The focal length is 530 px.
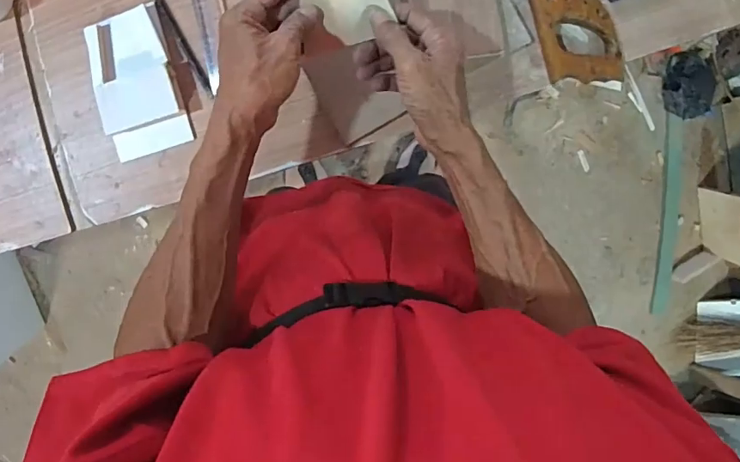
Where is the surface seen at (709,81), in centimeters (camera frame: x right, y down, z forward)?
(111.4, -41.4, 139.8)

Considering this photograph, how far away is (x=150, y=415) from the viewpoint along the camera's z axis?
272 mm

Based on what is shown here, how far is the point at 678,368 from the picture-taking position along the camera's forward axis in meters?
1.68

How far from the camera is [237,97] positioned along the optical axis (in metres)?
0.36

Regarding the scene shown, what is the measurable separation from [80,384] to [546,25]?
55.1cm

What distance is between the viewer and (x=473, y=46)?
51.8 cm

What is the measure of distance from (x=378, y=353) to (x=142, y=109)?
34.4cm

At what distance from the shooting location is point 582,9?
527 mm

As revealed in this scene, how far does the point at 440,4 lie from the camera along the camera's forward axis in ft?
1.64

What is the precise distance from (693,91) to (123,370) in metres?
1.66

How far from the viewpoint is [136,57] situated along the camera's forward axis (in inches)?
18.97

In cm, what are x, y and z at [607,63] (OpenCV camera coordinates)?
(28.1, -17.9, 54.6)

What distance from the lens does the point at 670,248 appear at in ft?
5.09

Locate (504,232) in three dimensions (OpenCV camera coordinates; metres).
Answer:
(0.106, 0.003, 0.411)

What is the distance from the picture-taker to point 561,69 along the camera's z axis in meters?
0.53
